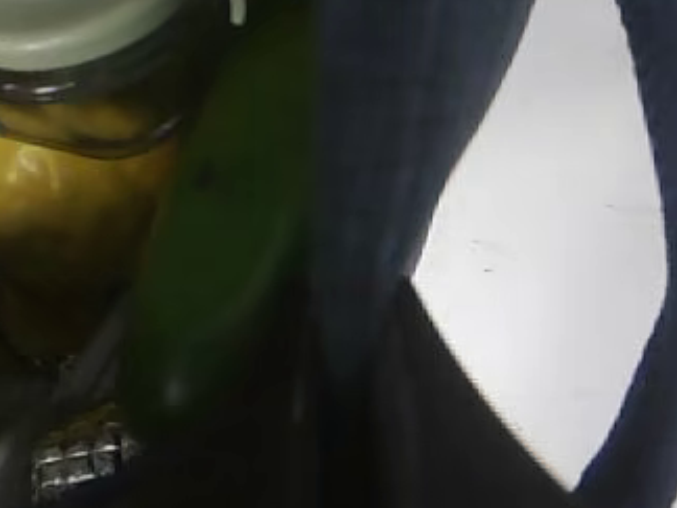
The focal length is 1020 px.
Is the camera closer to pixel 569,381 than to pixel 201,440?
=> no
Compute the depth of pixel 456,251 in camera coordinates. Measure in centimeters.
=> 30.4 centimetres
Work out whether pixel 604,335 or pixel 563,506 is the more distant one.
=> pixel 604,335
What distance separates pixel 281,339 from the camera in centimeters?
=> 10.2 centimetres
